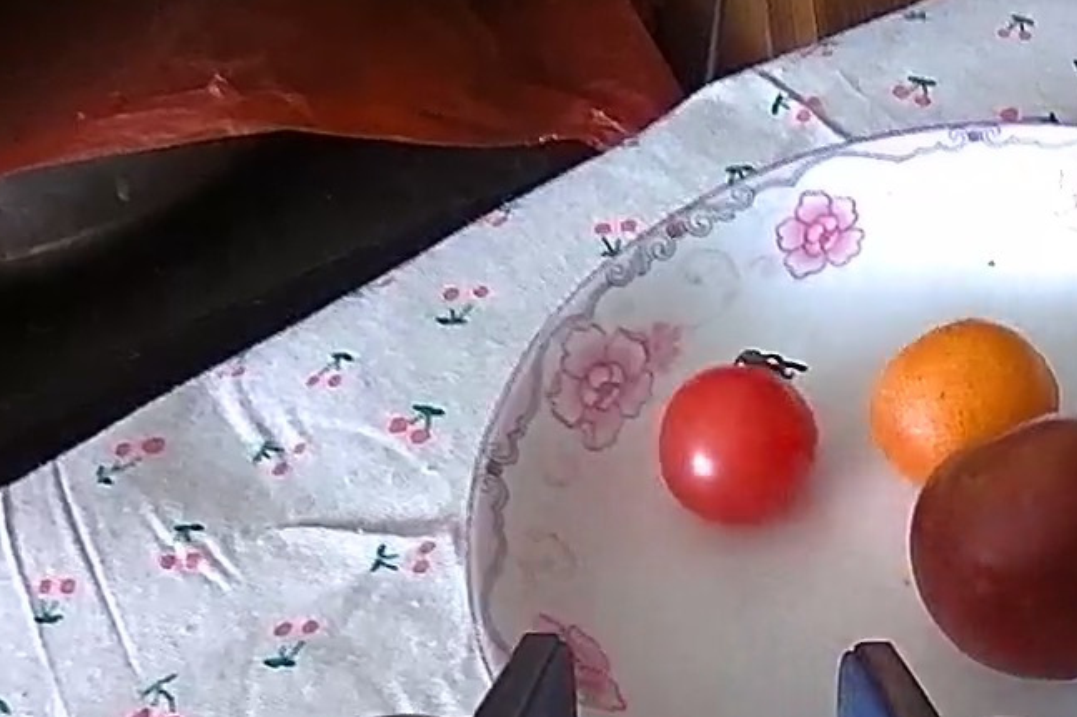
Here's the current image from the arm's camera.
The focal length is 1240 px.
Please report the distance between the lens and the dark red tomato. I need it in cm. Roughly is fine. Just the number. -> 21
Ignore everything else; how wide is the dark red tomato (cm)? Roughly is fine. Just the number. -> 3
